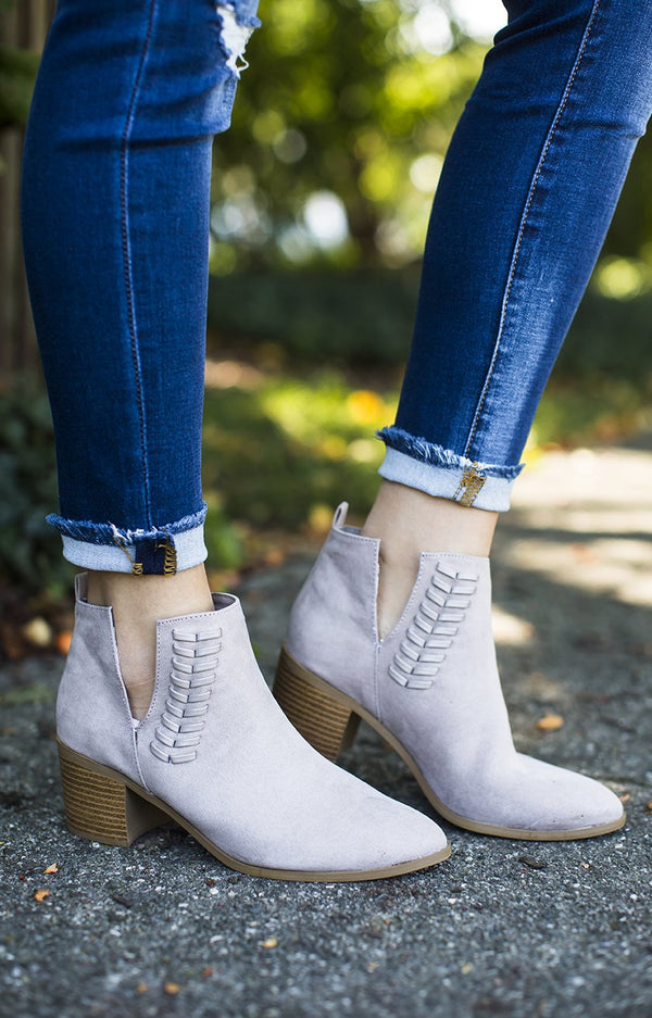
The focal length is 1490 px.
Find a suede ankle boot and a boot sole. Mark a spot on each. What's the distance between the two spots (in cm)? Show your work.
Suede ankle boot: at (216, 759), depth ≈ 93.4 cm
Boot sole: at (145, 811), depth ≈ 97.3 cm
Gap in the image plane ≈ 6.4 cm
Depth gap = 97.3 - 93.4 = 3.9 cm
Straight-line distance = sqrt(gap in the image plane^2 + depth gap^2) = sqrt(6.4^2 + 3.9^2) = 7.5 cm
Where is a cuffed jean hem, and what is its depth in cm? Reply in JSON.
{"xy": [134, 545], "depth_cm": 89.8}
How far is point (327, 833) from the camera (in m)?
0.92
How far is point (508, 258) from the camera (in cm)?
97.2
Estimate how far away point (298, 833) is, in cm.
92.0
